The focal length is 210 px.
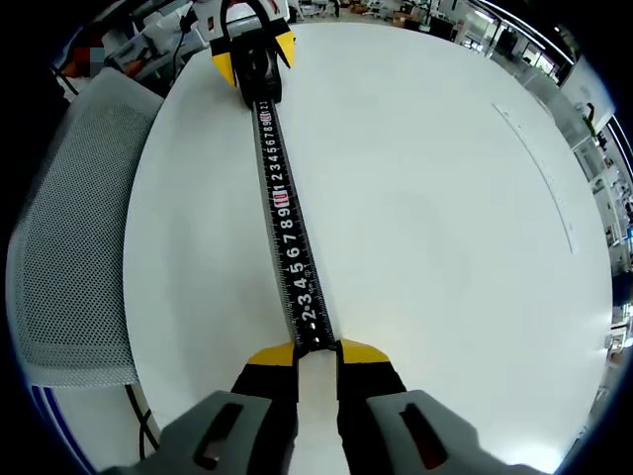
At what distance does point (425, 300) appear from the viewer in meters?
0.136

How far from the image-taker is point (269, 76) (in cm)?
16.0

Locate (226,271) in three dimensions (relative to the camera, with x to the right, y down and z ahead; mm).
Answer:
(-69, 20, 143)

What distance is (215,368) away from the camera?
122mm

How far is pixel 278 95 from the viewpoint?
18.2 cm

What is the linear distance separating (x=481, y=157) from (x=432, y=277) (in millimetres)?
169

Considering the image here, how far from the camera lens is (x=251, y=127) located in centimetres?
18.3

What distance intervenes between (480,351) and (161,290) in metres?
0.277

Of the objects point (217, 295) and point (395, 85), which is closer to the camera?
point (217, 295)

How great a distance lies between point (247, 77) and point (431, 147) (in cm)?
20.3

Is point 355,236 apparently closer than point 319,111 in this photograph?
Yes

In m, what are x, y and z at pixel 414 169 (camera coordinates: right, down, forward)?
(0.086, -0.068, 0.167)

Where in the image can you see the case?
(254, 59)

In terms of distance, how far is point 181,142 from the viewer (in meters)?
0.184

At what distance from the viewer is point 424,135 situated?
181 mm

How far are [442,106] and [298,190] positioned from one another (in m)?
0.237

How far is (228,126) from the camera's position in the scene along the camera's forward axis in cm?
18.6

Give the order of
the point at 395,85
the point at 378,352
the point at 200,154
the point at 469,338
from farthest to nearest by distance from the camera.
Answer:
the point at 395,85
the point at 200,154
the point at 469,338
the point at 378,352
